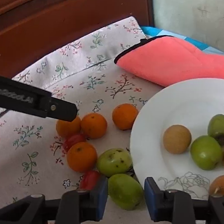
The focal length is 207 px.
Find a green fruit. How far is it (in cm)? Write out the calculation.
Pixel: (125, 191)
Endpoints: (112, 175), (137, 206)
Apparent size = sqrt((137 - 112)**2 + (206 - 175)**2) = 40 px
Actual size ~ 3.5 cm
Distance = focal length * actual size / apparent size = 207 * 3.5 / 40 = 18.1 cm
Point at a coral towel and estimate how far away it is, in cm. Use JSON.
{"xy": [171, 63], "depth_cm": 28.2}
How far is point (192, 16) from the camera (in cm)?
36.9
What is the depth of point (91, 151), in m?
0.205
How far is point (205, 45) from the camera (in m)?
0.379
